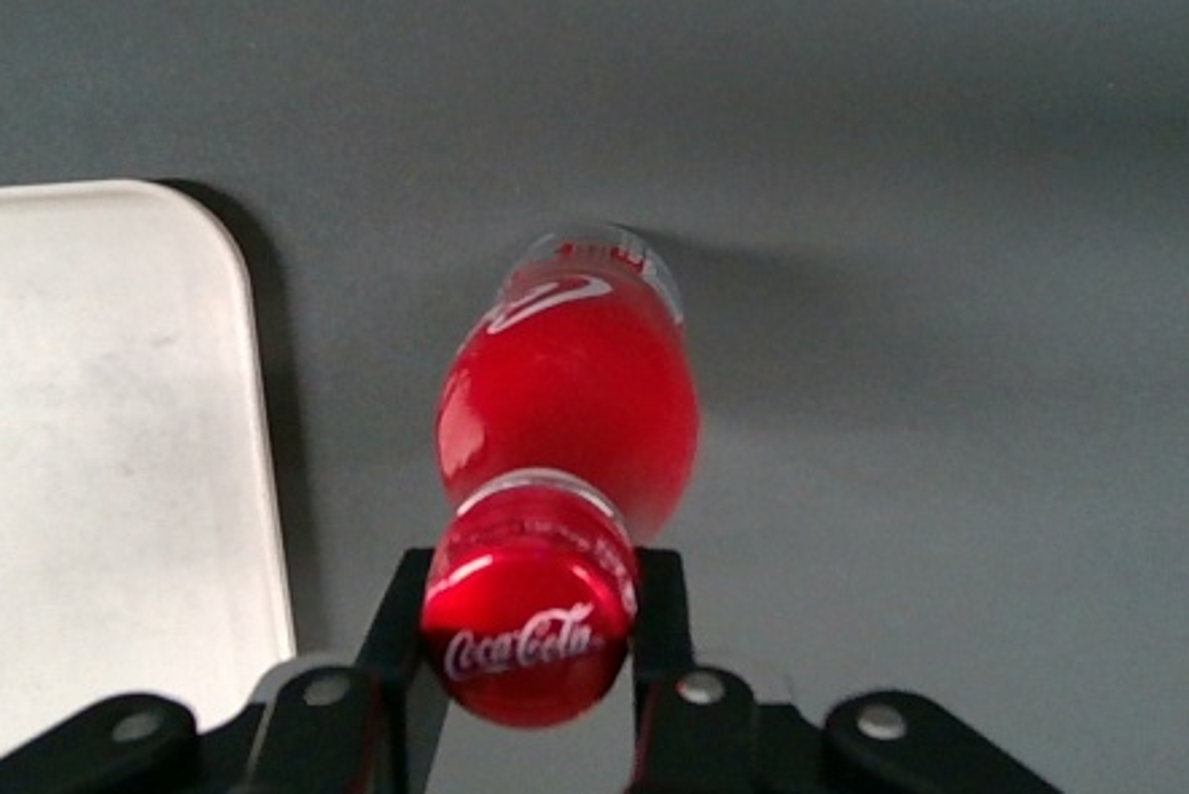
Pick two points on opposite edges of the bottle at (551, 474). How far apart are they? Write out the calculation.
Real size ≈ 4.5 cm
Edges: (438, 467), (685, 484)
Size in pixels = √((685 - 438)² + (484 - 467)²) = 248 px
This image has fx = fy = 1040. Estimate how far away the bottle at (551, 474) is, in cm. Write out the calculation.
Distance = focal length · real size / size in pixels = 1040 · 4.5 / 248 = 18.9 cm
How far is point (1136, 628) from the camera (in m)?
0.315
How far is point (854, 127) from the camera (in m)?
0.292
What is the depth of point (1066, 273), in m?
0.298
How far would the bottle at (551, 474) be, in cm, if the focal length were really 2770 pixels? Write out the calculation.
Distance = focal length · real size / size in pixels = 2770 · 4.5 / 248 = 50.3 cm
